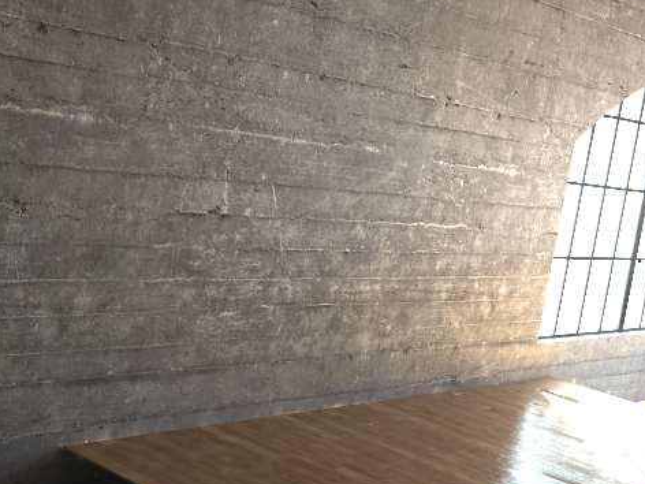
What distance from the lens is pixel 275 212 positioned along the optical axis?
4956 millimetres

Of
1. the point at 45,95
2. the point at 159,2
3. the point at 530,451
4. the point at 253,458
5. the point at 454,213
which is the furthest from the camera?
the point at 454,213

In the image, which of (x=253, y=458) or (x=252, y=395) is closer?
(x=253, y=458)

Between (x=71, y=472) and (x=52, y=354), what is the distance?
1.58 ft

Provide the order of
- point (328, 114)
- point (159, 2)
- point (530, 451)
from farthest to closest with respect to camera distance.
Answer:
point (530, 451)
point (328, 114)
point (159, 2)

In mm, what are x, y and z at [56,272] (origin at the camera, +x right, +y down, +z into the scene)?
(-910, 105, 4098)

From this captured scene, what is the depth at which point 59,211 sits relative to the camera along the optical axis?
13.3 feet

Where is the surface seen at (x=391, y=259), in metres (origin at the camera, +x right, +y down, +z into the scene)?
(0.32, 0.08, 5.71)

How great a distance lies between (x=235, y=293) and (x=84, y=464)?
36.2 inches

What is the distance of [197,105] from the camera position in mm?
4459

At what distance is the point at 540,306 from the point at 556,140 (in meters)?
0.96

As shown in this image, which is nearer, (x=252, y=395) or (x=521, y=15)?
(x=252, y=395)

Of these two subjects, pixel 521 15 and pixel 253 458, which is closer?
pixel 253 458

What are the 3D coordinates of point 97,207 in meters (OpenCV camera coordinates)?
(-0.79, -0.12, 4.18)

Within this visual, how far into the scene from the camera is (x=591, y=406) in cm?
667

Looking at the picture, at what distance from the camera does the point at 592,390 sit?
23.3 ft

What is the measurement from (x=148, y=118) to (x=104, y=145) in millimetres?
218

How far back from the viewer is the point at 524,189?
259 inches

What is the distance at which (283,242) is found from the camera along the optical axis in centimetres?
504

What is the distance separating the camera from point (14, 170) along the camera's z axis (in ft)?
12.6

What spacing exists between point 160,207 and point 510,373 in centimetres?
307

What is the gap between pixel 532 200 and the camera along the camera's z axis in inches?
263

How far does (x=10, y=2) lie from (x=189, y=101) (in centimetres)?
91
